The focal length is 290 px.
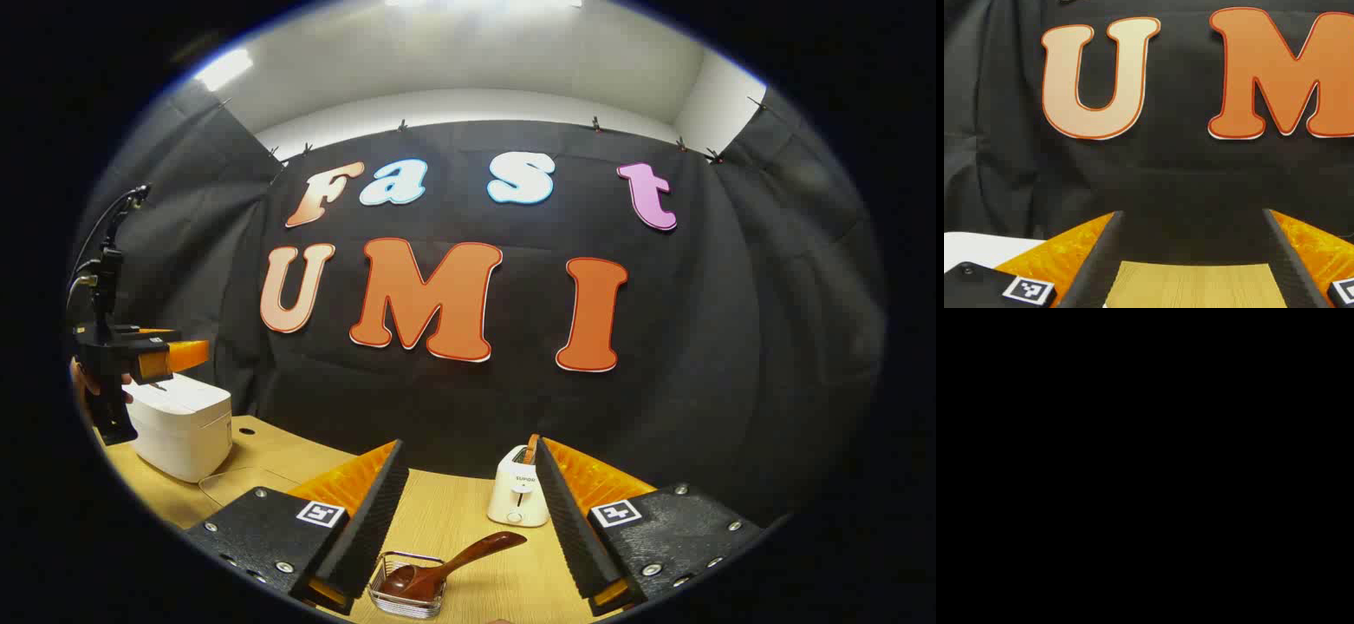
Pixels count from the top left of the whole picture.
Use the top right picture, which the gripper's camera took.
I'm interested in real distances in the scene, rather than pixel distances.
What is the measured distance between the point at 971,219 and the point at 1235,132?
79.4 cm

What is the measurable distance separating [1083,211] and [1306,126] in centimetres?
59.8

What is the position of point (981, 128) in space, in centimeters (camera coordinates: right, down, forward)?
(-52.3, -5.7, 77.9)

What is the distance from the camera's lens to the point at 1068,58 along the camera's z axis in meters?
0.69

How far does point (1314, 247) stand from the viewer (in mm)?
110

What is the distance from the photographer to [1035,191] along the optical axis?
862mm

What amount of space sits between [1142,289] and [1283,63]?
67.6 cm

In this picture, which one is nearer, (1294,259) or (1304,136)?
(1294,259)

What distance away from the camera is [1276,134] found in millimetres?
550

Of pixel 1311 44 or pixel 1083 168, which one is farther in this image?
pixel 1083 168

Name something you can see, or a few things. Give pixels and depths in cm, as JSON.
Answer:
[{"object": "wooden table", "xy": [1174, 304], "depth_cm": 56.7}]

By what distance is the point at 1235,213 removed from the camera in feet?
2.08

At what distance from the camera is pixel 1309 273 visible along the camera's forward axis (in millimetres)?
92

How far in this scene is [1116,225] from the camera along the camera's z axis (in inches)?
6.08

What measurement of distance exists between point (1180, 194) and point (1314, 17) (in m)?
0.55

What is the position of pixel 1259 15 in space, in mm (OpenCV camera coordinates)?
(230, -325, 502)

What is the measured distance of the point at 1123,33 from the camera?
62.3 cm

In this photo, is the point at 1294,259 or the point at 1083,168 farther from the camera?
the point at 1083,168
